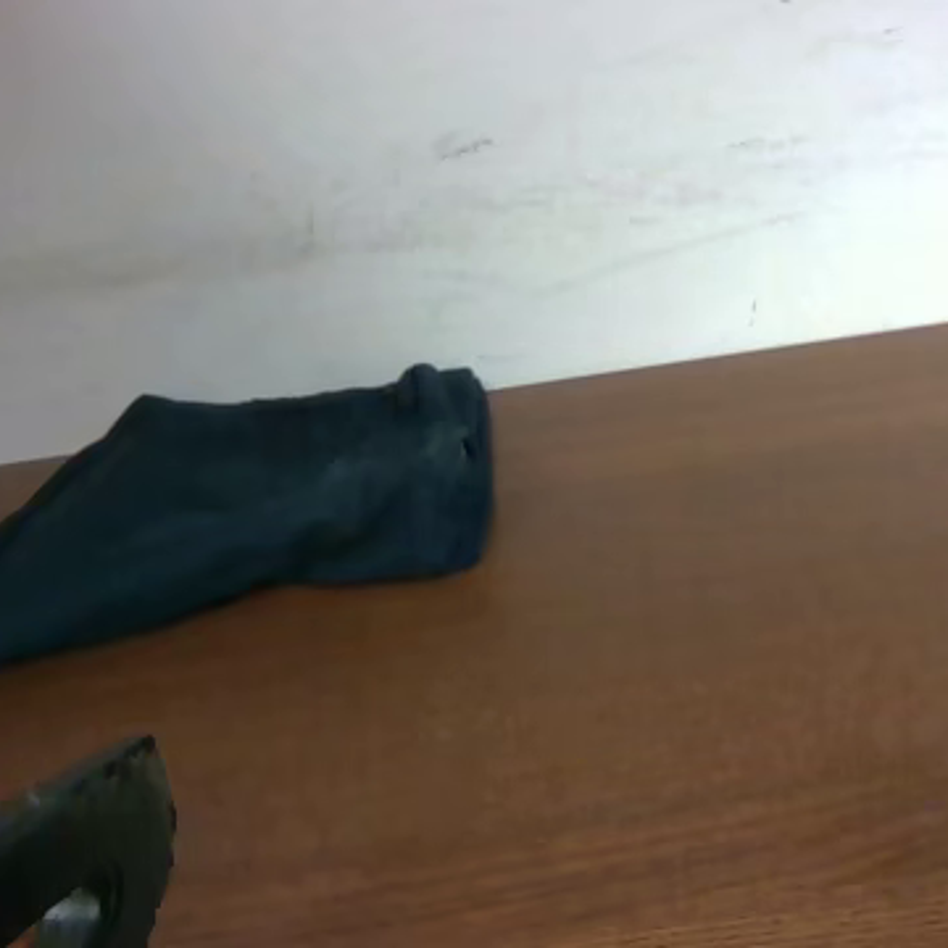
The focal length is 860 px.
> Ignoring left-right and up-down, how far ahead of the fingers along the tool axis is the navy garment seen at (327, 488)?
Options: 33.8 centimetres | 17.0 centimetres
33.8 centimetres
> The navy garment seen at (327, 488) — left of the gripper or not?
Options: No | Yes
Yes
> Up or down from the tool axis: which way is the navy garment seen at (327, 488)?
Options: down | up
down
